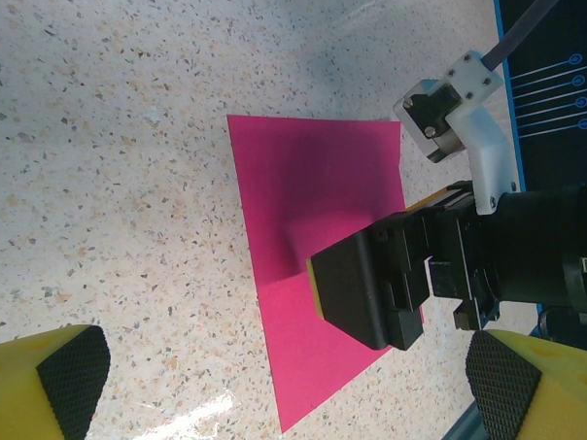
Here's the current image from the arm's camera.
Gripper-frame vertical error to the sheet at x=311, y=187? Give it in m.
0.036 down
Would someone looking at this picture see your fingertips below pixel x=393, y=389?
No.
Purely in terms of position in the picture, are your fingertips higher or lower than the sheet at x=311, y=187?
Lower.
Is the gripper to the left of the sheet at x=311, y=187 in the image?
Yes.
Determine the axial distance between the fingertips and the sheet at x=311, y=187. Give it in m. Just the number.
0.174
